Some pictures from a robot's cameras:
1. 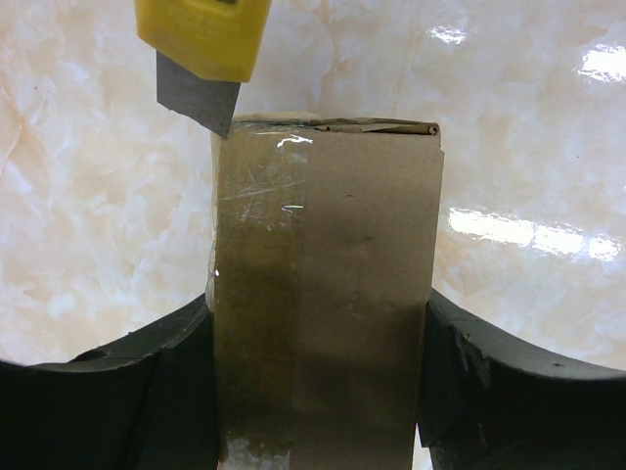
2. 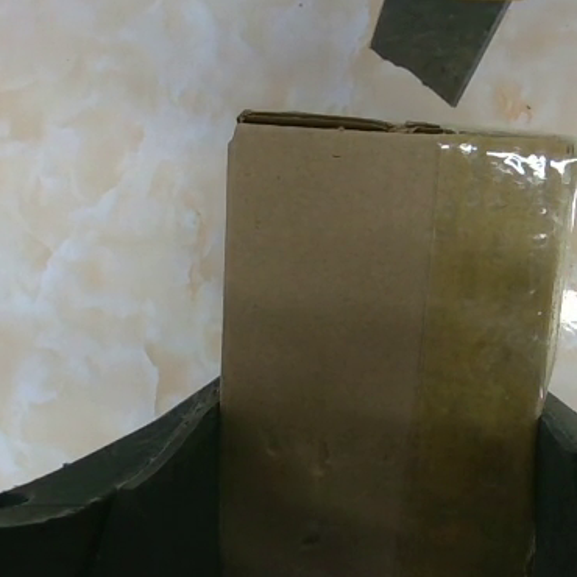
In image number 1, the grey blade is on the left.
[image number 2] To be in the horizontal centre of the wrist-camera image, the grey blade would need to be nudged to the left.
